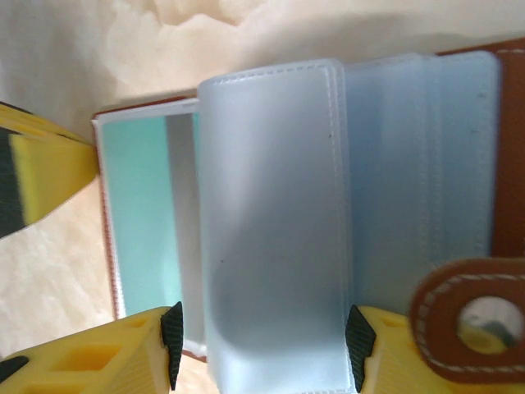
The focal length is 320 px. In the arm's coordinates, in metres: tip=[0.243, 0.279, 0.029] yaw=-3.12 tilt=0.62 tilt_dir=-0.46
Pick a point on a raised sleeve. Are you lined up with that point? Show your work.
Raised sleeve: pixel (275, 222)
Where the gripper would land if lowered vertically: (264, 322)
Offset right in the picture: about 0.004 m
Offset up in the picture: about 0.031 m
Picture right, in the arm's axes = (cos(yaw), sin(yaw)) = (cos(-3.12), sin(-3.12)) = (-1.000, -0.022)
Picture up, in the arm's axes = (-sin(yaw), cos(yaw)) = (0.022, -1.000)
Move = offset right * picture right + offset up * picture up = 0.004 * (-1.000, -0.022) + 0.031 * (0.022, -1.000) = (-0.003, -0.031) m
New position = tip + move = (0.243, 0.279) + (-0.003, -0.031) = (0.240, 0.248) m
Distance to move = sqrt((-0.003)^2 + (-0.031)^2) = 0.031 m
Lined up (within 0.02 m)? 0.031 >= 0.02, so no
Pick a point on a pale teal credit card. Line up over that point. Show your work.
Pale teal credit card: pixel (139, 213)
Where the gripper would land if lowered vertically: (264, 322)
Offset right in the picture: about -0.066 m
Offset up in the picture: about 0.023 m
Picture right, in the arm's axes = (cos(yaw), sin(yaw)) = (cos(-3.12), sin(-3.12)) = (-1.000, -0.022)
Picture up, in the arm's axes = (-sin(yaw), cos(yaw)) = (0.022, -1.000)
Move = offset right * picture right + offset up * picture up = -0.066 * (-1.000, -0.022) + 0.023 * (0.022, -1.000) = (0.067, -0.022) m
New position = tip + move = (0.243, 0.279) + (0.067, -0.022) = (0.310, 0.257) m
Distance to move = sqrt(0.067^2 + (-0.022)^2) = 0.071 m
Lined up before moving (within 0.02 m)? 0.071 >= 0.02, so no
